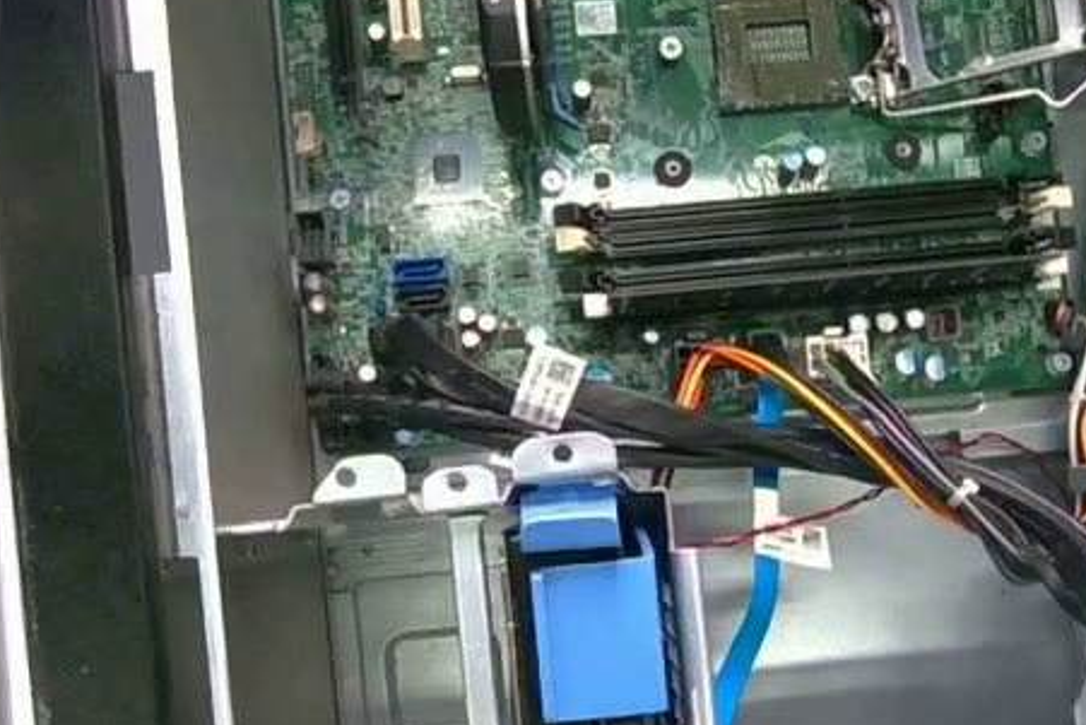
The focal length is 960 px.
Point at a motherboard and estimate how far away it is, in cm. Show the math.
Position in the image: (593, 128)
Opposite edges: (290, 146), (1051, 146)
Apparent size = 1051 - 290 = 761 px
Physical size ≈ 24.2 cm
Depth = focal length · physical size / apparent size = 960 · 24.2 / 761 = 30.5 cm
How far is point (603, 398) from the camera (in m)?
0.235
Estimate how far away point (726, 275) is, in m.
0.293
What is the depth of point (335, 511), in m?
0.160
